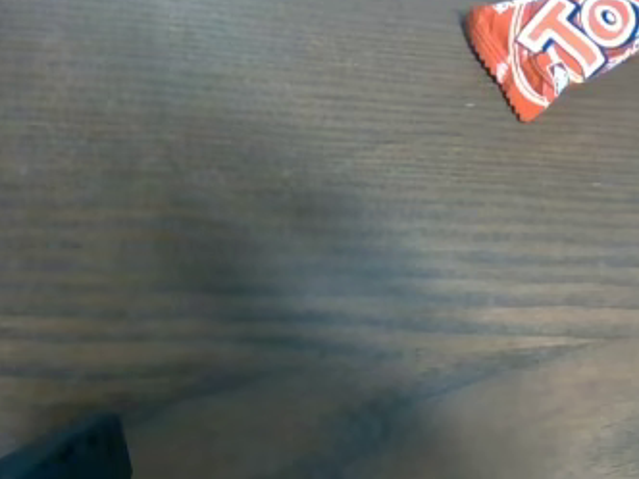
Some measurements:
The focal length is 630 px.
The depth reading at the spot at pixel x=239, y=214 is 20.8 cm.
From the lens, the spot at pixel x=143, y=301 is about 19.2 cm away.
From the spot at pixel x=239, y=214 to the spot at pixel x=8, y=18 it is 10.7 cm.
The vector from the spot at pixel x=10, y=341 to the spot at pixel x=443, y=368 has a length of 12.2 cm.
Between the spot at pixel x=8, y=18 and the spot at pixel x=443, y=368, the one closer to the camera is the spot at pixel x=443, y=368.
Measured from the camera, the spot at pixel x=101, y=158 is 21.1 cm away.
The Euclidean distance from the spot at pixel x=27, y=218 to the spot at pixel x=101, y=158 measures 2.8 cm.
